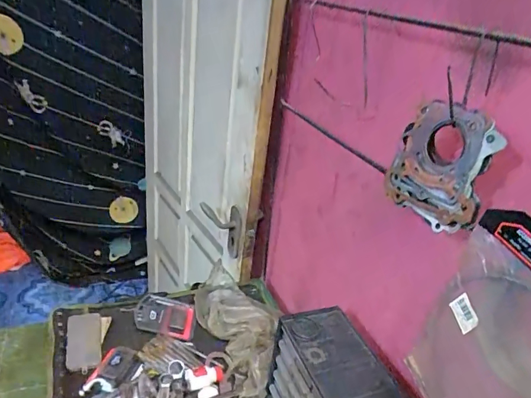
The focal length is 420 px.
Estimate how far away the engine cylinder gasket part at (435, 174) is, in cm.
47.8
